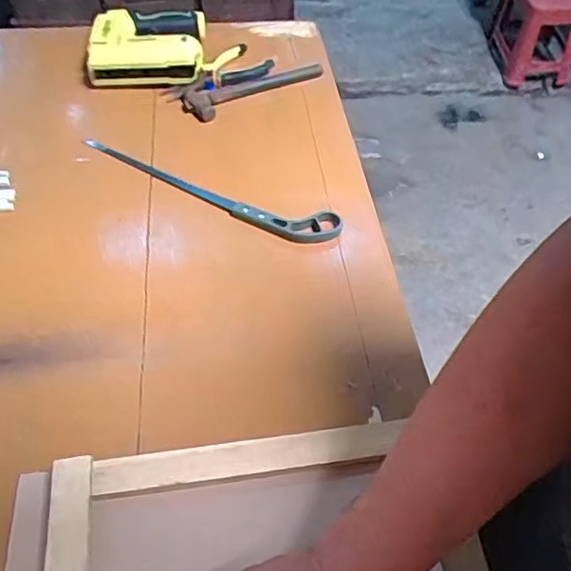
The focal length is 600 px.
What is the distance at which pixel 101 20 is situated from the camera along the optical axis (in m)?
0.797

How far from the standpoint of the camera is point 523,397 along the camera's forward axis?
0.308m

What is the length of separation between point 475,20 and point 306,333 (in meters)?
2.305

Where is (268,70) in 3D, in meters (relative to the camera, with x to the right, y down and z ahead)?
(-0.022, -0.287, 0.805)

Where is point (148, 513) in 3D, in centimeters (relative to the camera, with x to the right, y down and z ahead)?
(-9.9, 16.5, 43.6)

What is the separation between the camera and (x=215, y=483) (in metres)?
0.450

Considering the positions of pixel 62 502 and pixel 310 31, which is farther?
pixel 310 31

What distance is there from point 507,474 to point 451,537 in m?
0.045

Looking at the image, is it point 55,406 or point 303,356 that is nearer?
point 55,406

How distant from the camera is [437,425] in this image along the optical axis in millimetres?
314

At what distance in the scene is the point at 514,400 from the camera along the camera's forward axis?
1.011 ft

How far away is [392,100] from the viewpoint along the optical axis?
2180 millimetres

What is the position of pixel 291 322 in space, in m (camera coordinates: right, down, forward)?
(0.006, 0.036, 0.577)

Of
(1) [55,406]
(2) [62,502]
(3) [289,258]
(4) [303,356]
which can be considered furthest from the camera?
(3) [289,258]

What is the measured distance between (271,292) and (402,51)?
2027 millimetres

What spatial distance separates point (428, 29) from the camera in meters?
2.444

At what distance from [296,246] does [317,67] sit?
12.61 inches

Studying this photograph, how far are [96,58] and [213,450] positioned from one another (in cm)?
54.4

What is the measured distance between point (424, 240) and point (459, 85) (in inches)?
32.71

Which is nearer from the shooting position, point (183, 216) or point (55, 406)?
point (55, 406)

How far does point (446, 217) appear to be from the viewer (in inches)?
72.46

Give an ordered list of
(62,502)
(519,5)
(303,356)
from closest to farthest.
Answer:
1. (62,502)
2. (303,356)
3. (519,5)

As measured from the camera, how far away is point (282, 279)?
60.1cm
